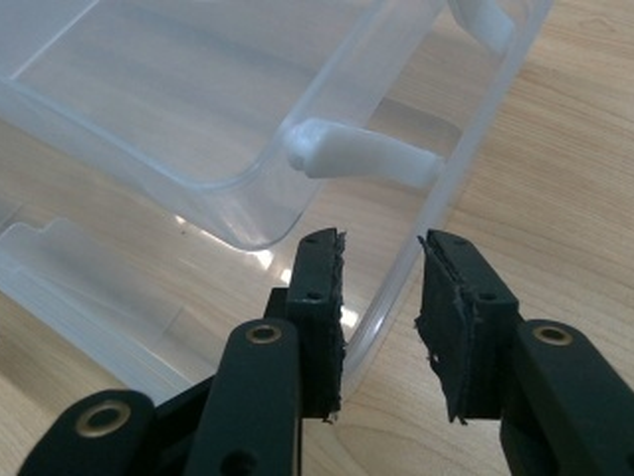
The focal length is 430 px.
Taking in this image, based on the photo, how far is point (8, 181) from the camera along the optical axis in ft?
0.861

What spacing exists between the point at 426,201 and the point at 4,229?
229 millimetres

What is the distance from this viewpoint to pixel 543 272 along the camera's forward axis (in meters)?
0.197

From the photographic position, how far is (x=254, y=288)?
0.213 metres

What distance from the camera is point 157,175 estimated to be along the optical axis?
0.246 m

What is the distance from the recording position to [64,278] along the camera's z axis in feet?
0.744

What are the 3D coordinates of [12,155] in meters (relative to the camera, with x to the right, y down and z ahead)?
(-0.183, -0.050, 0.270)

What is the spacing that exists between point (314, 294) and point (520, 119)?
0.209 meters

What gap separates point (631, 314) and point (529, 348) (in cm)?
16.1

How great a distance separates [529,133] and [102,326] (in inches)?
9.59

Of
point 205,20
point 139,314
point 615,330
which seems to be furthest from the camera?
point 205,20

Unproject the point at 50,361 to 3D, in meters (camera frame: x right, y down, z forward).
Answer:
(-0.127, 0.059, 0.213)

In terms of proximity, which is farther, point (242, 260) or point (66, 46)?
point (66, 46)

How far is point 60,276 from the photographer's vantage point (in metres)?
0.227

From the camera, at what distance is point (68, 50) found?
0.304 metres

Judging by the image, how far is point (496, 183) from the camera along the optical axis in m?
0.221

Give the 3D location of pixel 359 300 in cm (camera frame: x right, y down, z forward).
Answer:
(2.0, 2.9, 20.0)

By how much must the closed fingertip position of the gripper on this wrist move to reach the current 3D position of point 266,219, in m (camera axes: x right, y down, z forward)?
(-0.042, -0.016, 0.113)

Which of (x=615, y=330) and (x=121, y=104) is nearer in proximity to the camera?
(x=615, y=330)

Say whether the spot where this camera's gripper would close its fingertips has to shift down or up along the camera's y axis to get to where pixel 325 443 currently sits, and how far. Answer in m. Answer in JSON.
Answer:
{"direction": "down", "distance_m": 0.080}

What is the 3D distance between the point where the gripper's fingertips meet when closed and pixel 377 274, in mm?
94

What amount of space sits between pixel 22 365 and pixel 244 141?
15.7cm

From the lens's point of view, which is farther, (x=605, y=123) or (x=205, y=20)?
(x=205, y=20)

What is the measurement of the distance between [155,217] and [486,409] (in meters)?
0.206

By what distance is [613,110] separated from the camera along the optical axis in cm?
23.0

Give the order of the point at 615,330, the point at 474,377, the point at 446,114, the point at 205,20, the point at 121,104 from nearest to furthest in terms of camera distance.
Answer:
the point at 474,377, the point at 615,330, the point at 446,114, the point at 121,104, the point at 205,20

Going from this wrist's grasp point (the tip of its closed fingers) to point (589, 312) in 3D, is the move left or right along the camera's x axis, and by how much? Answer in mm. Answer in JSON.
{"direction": "right", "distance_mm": 107}
